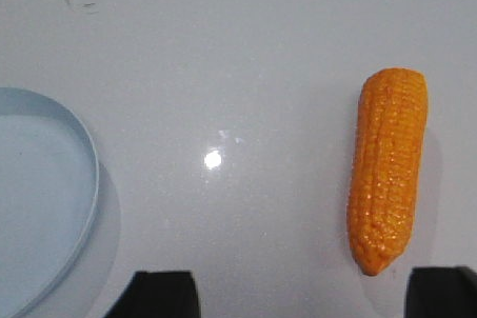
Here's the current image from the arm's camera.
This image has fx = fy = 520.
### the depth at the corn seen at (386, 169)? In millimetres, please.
299

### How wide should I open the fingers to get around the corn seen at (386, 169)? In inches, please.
1.5

